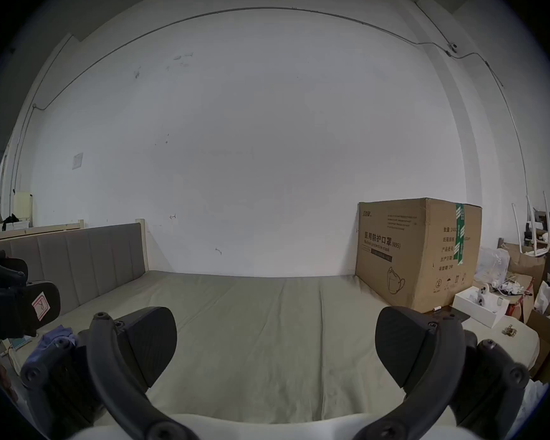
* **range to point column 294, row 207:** 1.10m
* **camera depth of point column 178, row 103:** 1.05m
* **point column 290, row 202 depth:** 1.10m
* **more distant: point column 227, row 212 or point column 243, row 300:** Point column 227, row 212
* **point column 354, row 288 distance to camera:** 0.89m
